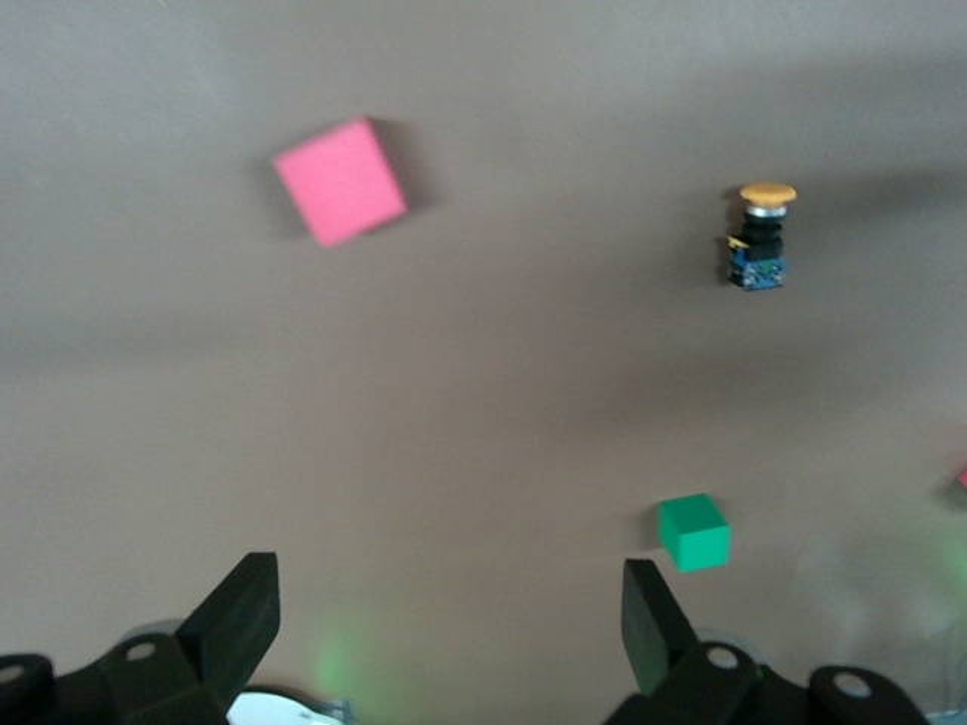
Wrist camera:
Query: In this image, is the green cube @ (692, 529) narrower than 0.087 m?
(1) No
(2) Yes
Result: (2)
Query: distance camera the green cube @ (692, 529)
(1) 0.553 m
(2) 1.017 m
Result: (1)
